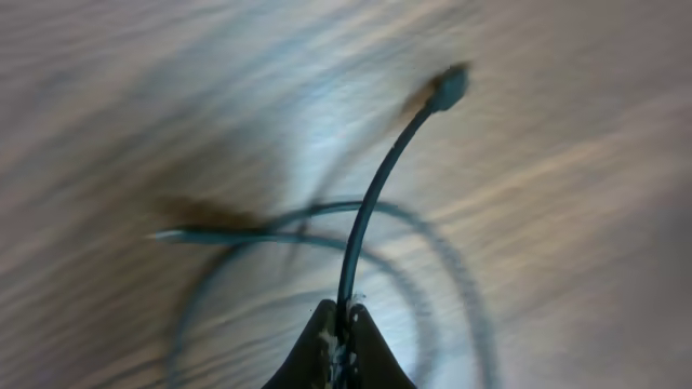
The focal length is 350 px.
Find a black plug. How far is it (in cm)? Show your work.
Position in the image: (450, 84)
Endpoints: (438, 77), (459, 99)
Size in pixels = √((459 − 438)² + (99 − 77)²) = 30 px
Actual size ≈ 1.5 cm
Depth = focal length × actual size ÷ size in pixels = 350 × 1.5 ÷ 30 = 17.5 cm
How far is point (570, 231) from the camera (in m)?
0.20
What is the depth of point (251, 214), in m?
0.16
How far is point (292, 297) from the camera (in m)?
0.17
